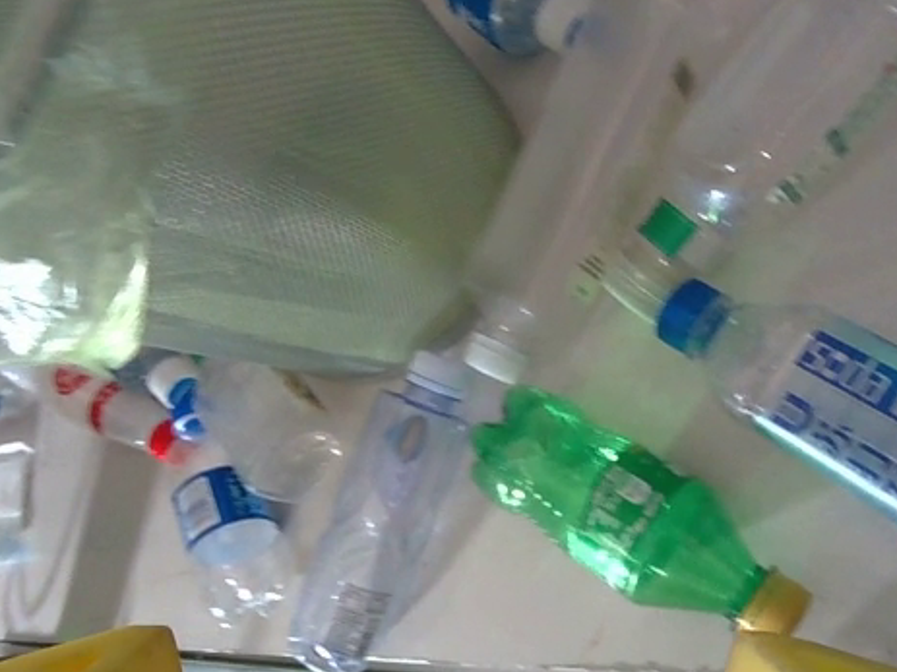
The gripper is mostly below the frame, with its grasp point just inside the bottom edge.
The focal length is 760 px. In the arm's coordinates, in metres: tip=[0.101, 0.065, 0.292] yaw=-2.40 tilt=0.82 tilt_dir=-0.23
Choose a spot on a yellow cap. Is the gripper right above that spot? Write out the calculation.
Yellow cap: pixel (773, 603)
Spot straight below the gripper: (772, 577)
Gap right in the image: about 0.001 m
Gap up in the image: about -0.009 m
Image right, in the arm's axes = (cos(yaw), sin(yaw)) = (cos(-2.40), sin(-2.40)) = (-0.737, -0.675)
Image up, in the arm's axes = (-sin(yaw), cos(yaw)) = (0.675, -0.737)
Move = gap right * image right + gap up * image up = 0.001 * (-0.737, -0.675) + (-0.009) * (0.675, -0.737) = (-0.007, 0.006) m
Goal = tip + move = (0.101, 0.065) + (-0.007, 0.006) = (0.094, 0.071) m
Length of the move = sqrt((-0.007)^2 + 0.006^2) = 0.009 m
Lined up (within 0.02 m)? 0.009 < 0.02, so yes
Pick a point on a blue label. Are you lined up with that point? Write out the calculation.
Blue label: pixel (888, 423)
Spot straight below the gripper: (772, 577)
Gap right in the image: about 0.046 m
Gap up in the image: about 0.057 m
Image right, in the arm's axes = (cos(yaw), sin(yaw)) = (cos(-2.40), sin(-2.40)) = (-0.737, -0.675)
Image up, in the arm's axes = (-sin(yaw), cos(yaw)) = (0.675, -0.737)
Move = gap right * image right + gap up * image up = 0.046 * (-0.737, -0.675) + 0.057 * (0.675, -0.737) = (0.005, -0.073) m
Goal = tip + move = (0.101, 0.065) + (0.005, -0.073) = (0.106, -0.008) m
Length of the move = sqrt(0.005^2 + (-0.073)^2) = 0.073 m
Lined up (within 0.02 m)? 0.073 >= 0.02, so no
